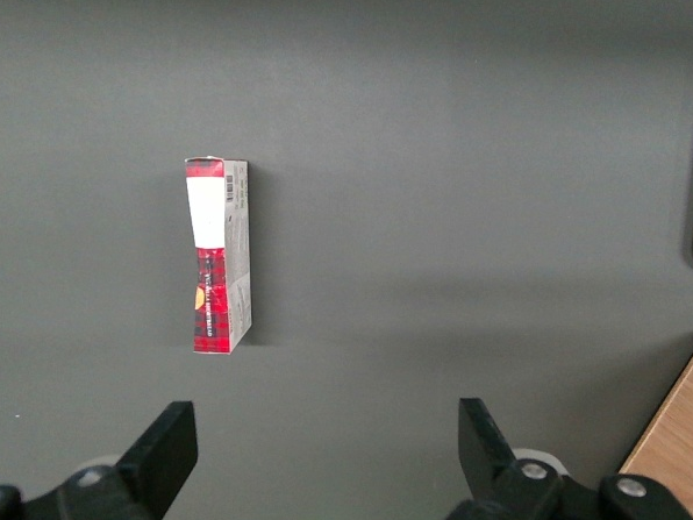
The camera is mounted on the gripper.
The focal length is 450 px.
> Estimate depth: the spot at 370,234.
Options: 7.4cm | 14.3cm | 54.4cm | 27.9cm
54.4cm
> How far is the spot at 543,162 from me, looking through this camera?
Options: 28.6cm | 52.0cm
52.0cm
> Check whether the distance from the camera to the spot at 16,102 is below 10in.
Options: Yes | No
No
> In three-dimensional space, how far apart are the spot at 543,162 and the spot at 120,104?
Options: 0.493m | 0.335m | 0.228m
0.493m
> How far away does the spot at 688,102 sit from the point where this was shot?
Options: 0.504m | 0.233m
0.504m
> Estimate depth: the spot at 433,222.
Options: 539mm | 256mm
539mm
